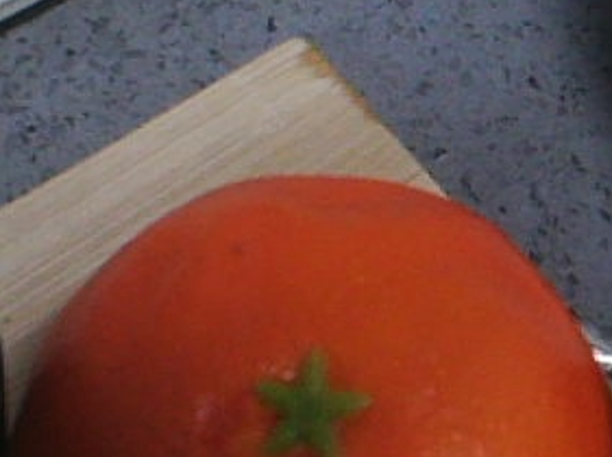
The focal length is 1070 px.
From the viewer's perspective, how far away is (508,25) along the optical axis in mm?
211

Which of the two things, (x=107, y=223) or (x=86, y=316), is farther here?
(x=107, y=223)

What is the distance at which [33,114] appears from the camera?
7.52 inches

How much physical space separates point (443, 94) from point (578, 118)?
26 millimetres

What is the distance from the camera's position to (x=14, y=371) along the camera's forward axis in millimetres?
154

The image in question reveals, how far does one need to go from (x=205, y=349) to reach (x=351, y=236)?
0.019 meters

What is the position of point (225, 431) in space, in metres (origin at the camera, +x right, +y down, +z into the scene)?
(-0.007, 0.017, 0.094)

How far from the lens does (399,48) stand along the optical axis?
206 mm

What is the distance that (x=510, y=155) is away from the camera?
199 millimetres

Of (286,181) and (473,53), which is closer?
(286,181)

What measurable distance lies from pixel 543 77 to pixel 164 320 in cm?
12.6

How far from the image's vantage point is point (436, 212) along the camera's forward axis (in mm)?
116

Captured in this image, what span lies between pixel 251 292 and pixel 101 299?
18mm

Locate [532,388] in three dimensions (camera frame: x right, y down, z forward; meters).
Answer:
(0.021, 0.015, 0.101)

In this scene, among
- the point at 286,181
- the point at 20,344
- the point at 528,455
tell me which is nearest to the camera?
the point at 528,455

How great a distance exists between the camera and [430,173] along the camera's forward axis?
0.195 metres

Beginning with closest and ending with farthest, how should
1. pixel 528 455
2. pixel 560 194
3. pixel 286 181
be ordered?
pixel 528 455 → pixel 286 181 → pixel 560 194

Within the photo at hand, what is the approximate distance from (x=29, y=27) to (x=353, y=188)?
104 mm

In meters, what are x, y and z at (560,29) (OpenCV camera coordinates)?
(0.051, -0.040, 0.212)

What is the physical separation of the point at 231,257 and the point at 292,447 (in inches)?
0.82

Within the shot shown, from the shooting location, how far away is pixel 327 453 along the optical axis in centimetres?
9.2

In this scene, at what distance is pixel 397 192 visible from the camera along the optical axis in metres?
0.120
